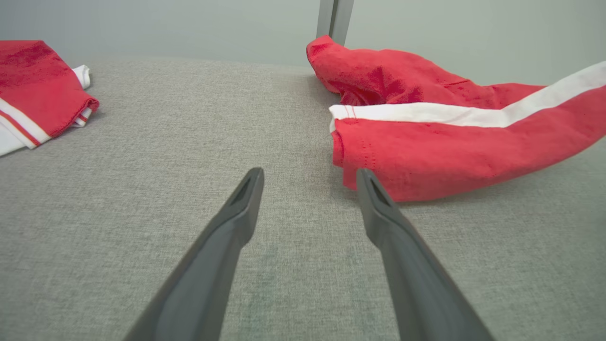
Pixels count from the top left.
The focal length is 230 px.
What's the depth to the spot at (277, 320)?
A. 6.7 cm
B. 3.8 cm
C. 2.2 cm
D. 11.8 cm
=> D
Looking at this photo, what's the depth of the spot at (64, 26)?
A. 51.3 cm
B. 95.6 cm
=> A
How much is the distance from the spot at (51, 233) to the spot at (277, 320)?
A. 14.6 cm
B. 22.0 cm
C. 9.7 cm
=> A
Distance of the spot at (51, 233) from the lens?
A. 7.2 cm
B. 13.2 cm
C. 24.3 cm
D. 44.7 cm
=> B
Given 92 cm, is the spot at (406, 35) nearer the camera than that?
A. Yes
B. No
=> A
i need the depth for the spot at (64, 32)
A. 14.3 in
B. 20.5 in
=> B
